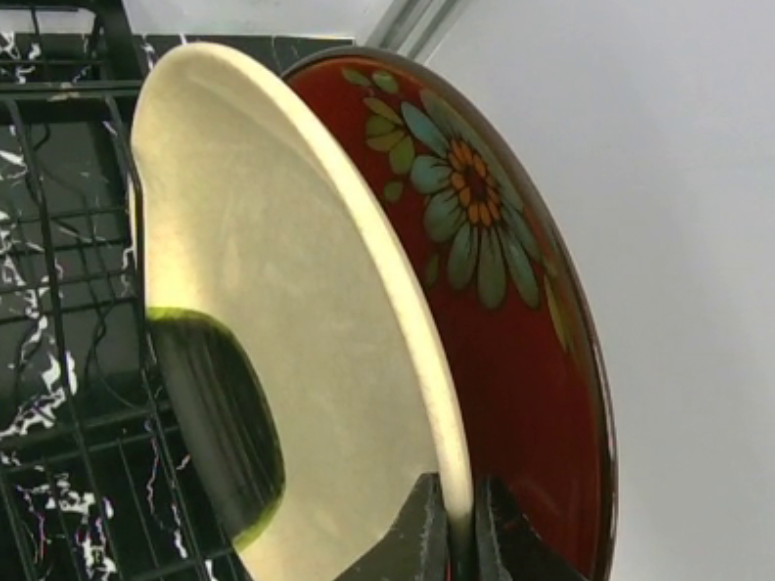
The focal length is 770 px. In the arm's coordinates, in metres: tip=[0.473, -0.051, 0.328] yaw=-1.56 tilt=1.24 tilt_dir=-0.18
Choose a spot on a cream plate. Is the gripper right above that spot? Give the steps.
Cream plate: pixel (273, 245)
Where the gripper would land: (356, 529)
Gap right in the picture ≈ -0.030 m
Gap up in the picture ≈ 0.067 m
Picture right, in the arm's axes = (cos(yaw), sin(yaw)) = (cos(-1.56), sin(-1.56)) = (0.011, -1.000)
Picture up, in the arm's axes = (-sin(yaw), cos(yaw)) = (1.000, 0.011)
Move = gap right * picture right + gap up * picture up = -0.030 * (0.011, -1.000) + 0.067 * (1.000, 0.011) = (0.067, 0.031) m
New position = tip + move = (0.473, -0.051) + (0.067, 0.031) = (0.540, -0.020) m
Distance to move = sqrt(0.067^2 + 0.031^2) = 0.074 m
Lined up (within 0.02 m)? 0.074 >= 0.02, so no
